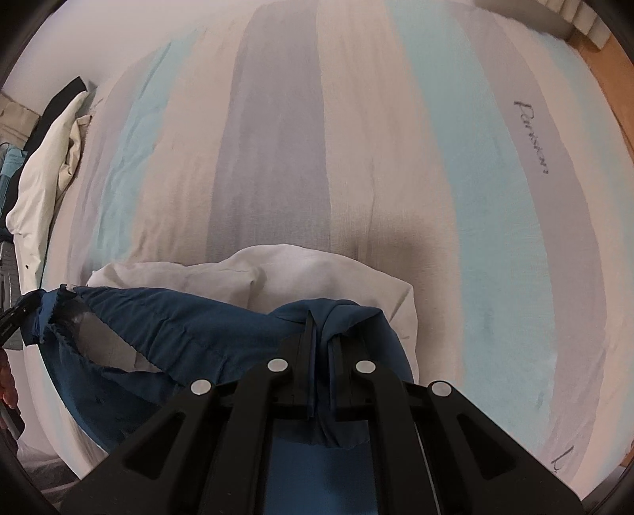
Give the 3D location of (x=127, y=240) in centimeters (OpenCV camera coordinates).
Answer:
(-30.4, -2.8, 29.1)

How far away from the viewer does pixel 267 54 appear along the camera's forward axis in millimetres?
313

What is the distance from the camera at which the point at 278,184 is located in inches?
10.72

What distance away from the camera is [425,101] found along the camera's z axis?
26.8 centimetres

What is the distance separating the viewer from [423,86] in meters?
0.27

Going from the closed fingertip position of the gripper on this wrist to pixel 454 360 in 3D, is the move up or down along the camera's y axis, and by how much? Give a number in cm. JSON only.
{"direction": "down", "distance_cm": 6.6}

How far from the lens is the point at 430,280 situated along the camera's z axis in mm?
227

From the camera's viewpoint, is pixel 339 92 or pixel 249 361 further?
pixel 339 92

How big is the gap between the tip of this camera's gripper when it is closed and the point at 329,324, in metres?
0.03

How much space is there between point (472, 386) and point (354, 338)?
20.0 centimetres

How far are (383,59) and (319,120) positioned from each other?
0.17 meters

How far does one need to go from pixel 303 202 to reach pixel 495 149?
0.893 feet

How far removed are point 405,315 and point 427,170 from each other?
6.70 inches

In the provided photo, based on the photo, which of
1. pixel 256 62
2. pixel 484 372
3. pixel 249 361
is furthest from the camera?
pixel 256 62

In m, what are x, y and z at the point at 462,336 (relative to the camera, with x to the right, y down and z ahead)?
(0.144, 0.080, 0.207)

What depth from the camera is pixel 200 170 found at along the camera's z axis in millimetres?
294

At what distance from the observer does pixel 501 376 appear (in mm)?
186

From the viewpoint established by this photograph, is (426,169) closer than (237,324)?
No

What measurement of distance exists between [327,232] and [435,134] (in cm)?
19.2

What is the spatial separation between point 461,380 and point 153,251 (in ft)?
1.34

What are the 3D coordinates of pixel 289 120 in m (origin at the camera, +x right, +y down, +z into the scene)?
(-0.043, -0.186, 0.288)

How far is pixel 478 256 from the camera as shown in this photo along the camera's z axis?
224 millimetres

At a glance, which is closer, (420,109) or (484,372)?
(484,372)

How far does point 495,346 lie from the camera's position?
19.7cm

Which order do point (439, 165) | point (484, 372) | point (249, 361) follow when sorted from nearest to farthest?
point (249, 361)
point (484, 372)
point (439, 165)

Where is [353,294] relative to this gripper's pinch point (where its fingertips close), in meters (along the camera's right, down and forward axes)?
(0.025, -0.007, 0.067)

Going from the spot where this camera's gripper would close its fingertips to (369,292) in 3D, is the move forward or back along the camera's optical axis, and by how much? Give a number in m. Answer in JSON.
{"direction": "forward", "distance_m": 0.067}
